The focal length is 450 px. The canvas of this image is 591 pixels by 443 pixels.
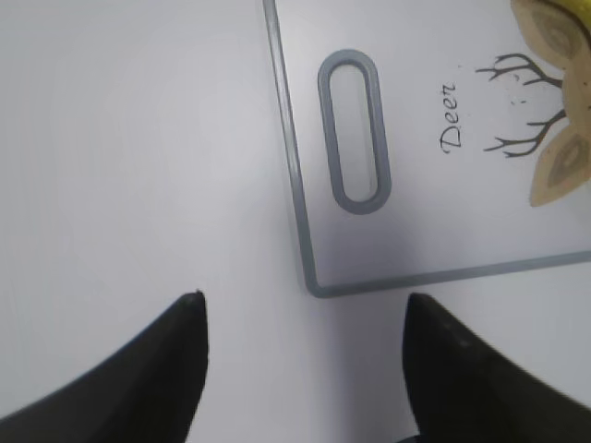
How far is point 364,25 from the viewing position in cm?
29.9

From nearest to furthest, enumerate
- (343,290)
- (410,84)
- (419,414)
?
1. (419,414)
2. (410,84)
3. (343,290)

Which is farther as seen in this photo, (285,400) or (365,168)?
(285,400)

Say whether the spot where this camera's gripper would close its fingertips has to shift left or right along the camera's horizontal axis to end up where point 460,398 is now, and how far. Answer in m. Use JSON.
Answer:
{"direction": "right", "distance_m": 0.028}

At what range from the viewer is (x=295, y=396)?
1.105ft

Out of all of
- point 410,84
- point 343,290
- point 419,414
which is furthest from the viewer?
point 343,290

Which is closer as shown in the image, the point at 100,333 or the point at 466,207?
the point at 466,207

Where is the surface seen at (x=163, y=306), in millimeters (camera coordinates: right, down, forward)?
(-97, 72, 332)

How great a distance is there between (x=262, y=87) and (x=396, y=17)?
0.099 metres

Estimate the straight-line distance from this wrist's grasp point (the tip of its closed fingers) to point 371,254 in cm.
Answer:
20.5

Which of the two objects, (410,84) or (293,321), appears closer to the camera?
(410,84)

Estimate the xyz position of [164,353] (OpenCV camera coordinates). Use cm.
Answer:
(-2.5, 2.8, 8.7)

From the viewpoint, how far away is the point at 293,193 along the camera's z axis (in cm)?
31.7

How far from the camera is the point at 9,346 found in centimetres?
33.9

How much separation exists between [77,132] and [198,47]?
10.3cm

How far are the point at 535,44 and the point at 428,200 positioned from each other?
0.395 ft

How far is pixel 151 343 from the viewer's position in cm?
9.1

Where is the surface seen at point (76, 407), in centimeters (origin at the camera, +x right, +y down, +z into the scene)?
(-3.4, 3.0, 6.9)

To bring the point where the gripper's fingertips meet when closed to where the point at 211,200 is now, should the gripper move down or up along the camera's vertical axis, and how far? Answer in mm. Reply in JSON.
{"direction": "up", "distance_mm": 38}

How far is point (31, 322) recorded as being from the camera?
0.336 metres

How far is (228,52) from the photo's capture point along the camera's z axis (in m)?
0.307

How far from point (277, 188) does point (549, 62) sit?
0.646 feet

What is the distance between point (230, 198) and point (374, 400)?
18.1 centimetres

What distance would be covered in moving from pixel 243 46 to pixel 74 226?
0.572ft

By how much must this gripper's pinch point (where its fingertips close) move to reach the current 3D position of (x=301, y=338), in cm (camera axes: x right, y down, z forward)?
(0.1, 6.3, 21.1)

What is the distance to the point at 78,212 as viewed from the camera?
1.066ft

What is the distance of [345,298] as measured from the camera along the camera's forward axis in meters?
0.327
